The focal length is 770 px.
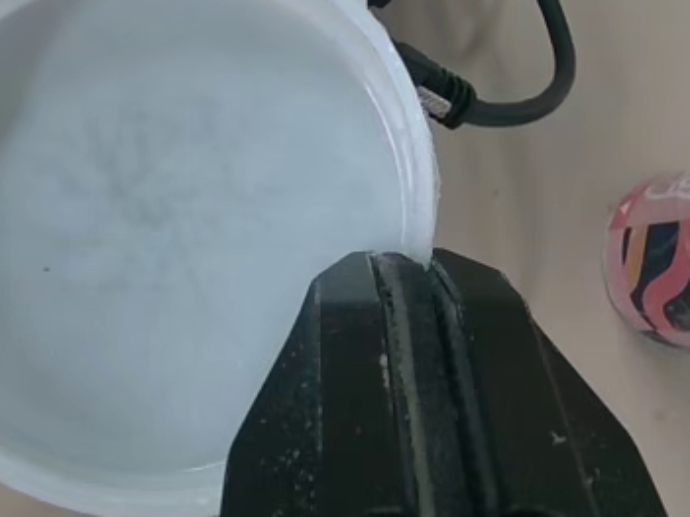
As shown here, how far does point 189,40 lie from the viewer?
0.10m

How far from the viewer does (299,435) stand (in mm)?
63

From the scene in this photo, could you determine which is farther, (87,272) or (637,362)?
(637,362)

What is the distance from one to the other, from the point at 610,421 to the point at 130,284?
6.8cm

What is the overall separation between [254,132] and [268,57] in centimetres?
1.1

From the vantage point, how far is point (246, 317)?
0.11 metres

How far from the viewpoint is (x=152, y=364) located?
0.11 m

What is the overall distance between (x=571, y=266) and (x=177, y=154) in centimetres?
20.7

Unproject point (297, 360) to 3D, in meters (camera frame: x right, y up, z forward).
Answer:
(-0.004, -0.009, 0.070)

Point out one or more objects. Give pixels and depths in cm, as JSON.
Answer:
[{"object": "white lid", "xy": [136, 223], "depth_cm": 10.8}]

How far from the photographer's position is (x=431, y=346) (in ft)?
0.23

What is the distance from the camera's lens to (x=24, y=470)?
93 millimetres

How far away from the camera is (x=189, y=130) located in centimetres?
10.7

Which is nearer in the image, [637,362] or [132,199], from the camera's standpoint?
[132,199]

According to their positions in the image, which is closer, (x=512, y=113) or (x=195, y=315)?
(x=195, y=315)

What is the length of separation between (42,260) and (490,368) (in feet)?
0.22

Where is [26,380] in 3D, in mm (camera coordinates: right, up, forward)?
(-41, -16, 99)

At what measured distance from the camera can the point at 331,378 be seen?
0.07 metres
